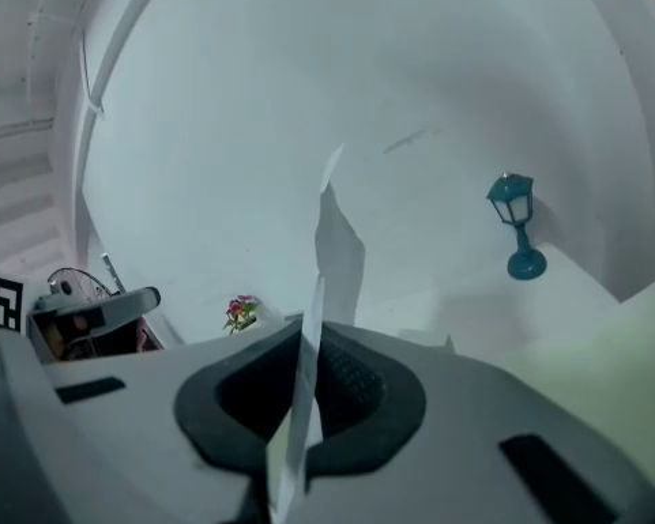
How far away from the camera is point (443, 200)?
356mm

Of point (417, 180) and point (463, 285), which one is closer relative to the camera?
point (417, 180)

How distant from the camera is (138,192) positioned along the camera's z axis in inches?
26.34

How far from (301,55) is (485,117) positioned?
38.1 centimetres

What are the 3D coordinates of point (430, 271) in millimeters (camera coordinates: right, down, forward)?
(222, 25, 428)

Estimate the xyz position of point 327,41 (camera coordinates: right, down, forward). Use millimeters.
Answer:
(10, -428, 266)

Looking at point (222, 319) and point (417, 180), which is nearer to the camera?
point (417, 180)

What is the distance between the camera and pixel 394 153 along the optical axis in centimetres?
34.3

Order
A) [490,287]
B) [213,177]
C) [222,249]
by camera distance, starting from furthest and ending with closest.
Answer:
[222,249]
[213,177]
[490,287]

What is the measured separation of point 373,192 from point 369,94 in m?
0.19

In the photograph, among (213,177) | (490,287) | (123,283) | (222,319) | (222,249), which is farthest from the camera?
(123,283)

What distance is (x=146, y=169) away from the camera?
58.8cm

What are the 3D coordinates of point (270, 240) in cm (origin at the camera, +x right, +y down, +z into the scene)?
(-15.0, -5.5, 52.6)

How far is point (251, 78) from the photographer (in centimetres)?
33.9

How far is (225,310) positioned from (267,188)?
539 mm

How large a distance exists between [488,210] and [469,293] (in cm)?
17.7

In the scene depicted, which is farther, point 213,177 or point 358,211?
point 213,177

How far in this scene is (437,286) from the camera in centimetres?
43.8

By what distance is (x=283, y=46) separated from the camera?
28.9cm

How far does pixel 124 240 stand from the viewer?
3.022 ft

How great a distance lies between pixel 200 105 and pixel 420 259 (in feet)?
2.26

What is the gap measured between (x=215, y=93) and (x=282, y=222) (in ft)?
1.30

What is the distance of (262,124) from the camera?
38.9 cm
